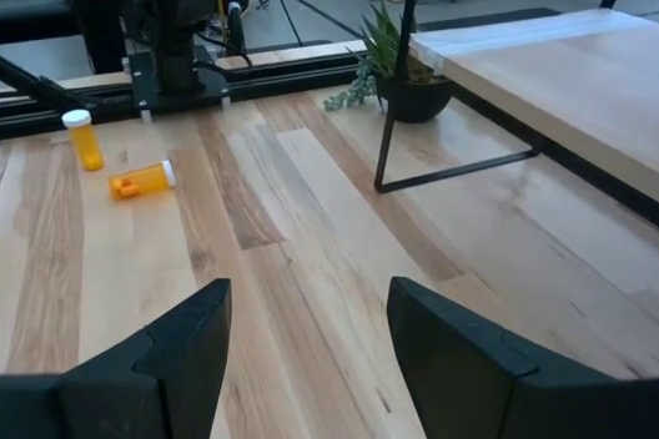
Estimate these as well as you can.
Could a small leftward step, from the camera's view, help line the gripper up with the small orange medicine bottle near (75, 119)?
yes

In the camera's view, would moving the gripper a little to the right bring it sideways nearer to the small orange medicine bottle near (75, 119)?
no

